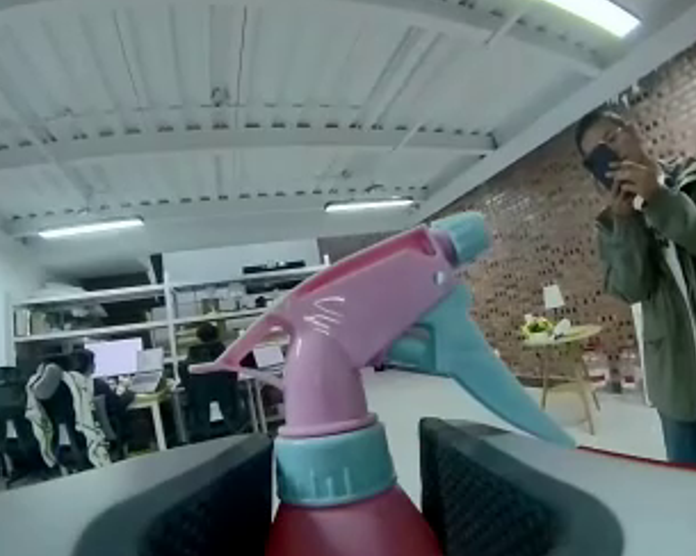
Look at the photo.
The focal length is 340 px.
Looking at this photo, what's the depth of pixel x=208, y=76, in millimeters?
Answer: Roughly 1981 millimeters.
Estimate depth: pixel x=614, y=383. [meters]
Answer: 2.382 meters.
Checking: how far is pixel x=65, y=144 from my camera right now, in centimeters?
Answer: The depth is 210.4 centimeters.
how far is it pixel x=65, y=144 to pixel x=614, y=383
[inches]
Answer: Just about 188.9 inches.
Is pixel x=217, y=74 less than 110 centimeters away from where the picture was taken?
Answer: no
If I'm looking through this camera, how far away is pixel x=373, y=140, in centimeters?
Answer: 303.6 centimeters.
